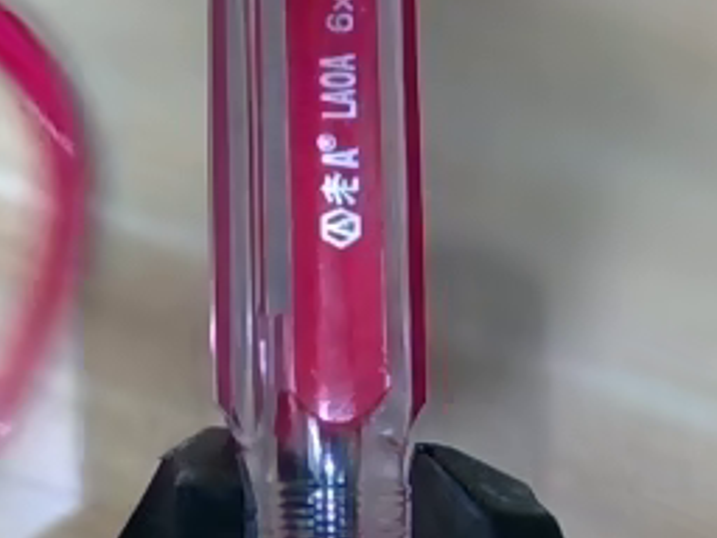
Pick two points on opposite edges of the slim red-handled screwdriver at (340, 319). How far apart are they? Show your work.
Actual size ≈ 2.3 cm
Edge pixels: (214, 319), (424, 319)
Size in pixels = 424 − 214 = 210 px
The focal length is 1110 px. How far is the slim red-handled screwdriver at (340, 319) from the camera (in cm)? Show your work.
Distance = focal length × actual size ÷ size in pixels = 1110 × 2.3 ÷ 210 = 12.2 cm
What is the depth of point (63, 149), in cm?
17.9
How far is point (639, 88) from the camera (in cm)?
20.1
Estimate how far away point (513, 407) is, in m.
0.182
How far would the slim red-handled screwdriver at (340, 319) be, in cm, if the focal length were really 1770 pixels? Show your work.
Distance = focal length × actual size ÷ size in pixels = 1770 × 2.3 ÷ 210 = 19.4 cm
